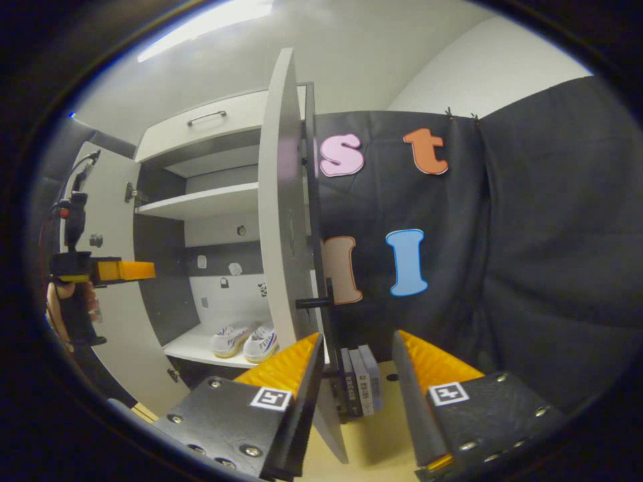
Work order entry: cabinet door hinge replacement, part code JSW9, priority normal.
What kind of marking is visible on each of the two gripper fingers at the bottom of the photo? A black-and-white square marker
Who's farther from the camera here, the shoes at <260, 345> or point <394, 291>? Point <394, 291>
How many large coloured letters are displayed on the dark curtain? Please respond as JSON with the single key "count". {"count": 4}
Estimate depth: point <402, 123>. 83.6 centimeters
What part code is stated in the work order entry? JSW9
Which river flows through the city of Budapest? The Danube
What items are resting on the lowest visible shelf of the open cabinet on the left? A pair of shoes
